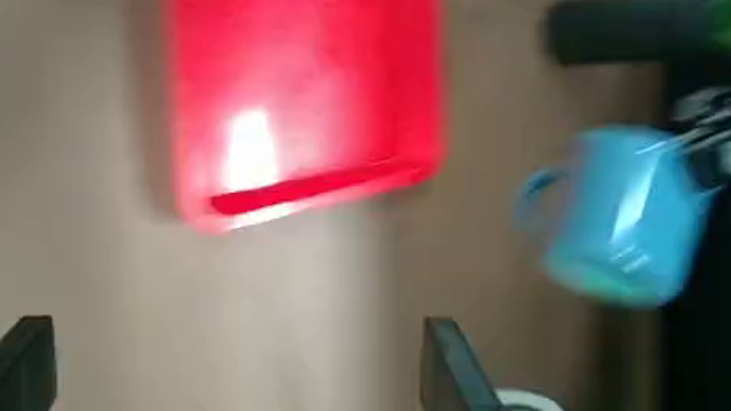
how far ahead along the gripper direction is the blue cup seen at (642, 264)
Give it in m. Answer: 0.196
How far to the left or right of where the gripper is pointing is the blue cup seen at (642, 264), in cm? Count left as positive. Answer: -21.5
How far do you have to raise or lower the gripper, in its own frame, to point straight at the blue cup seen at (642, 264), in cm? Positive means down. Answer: 5.4
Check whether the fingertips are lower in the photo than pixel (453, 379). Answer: no
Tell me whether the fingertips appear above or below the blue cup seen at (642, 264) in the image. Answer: below
